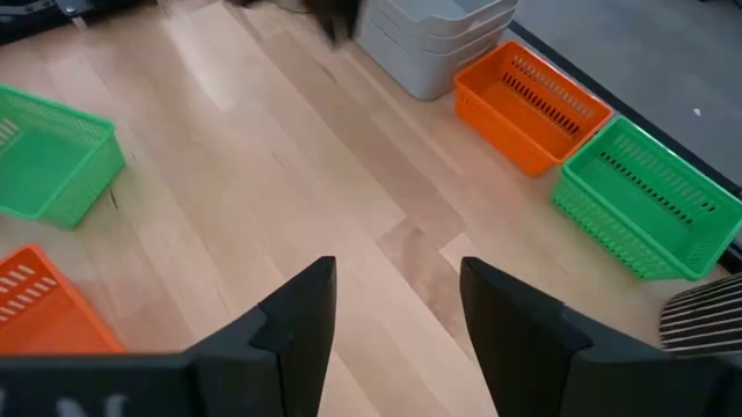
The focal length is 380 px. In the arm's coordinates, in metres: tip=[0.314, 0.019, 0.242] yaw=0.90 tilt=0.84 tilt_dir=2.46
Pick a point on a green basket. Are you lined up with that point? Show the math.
Green basket: pixel (642, 202)
Where the gripper would land if lowered vertically: (378, 361)
Gap right in the picture ≈ 0.301 m
Gap up in the picture ≈ 0.168 m
Picture right, in the arm's axes = (cos(yaw), sin(yaw)) = (cos(0.90), sin(0.90)) = (0.622, 0.783)
Picture up, in the arm's axes = (-sin(yaw), cos(yaw)) = (-0.783, 0.622)
Move = gap right × picture right + gap up × picture up = 0.301 × (0.622, 0.783) + 0.168 × (-0.783, 0.622) = (0.056, 0.340) m
Target = tip + move = (0.314, 0.019) + (0.056, 0.340) = (0.370, 0.359) m
Distance to move = √(0.056² + 0.340²) = 0.345 m
Lined up (within 0.02 m)? 0.345 ≥ 0.02, so no
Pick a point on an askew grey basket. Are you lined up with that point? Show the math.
Askew grey basket: pixel (421, 56)
Where the gripper would land if lowered vertically: (378, 361)
Gap right in the picture ≈ 0.049 m
Gap up in the picture ≈ 0.321 m
Picture right, in the arm's axes = (cos(yaw), sin(yaw)) = (cos(0.90), sin(0.90)) = (0.622, 0.783)
Picture up, in the arm's axes = (-sin(yaw), cos(yaw)) = (-0.783, 0.622)
Move = gap right × picture right + gap up × picture up = 0.049 × (0.622, 0.783) + 0.321 × (-0.783, 0.622) = (-0.221, 0.238) m
Target = tip + move = (0.314, 0.019) + (-0.221, 0.238) = (0.093, 0.257) m
Distance to move = √((-0.221)² + 0.238²) = 0.325 m
Lined up (within 0.02 m)? 0.325 ≥ 0.02, so no
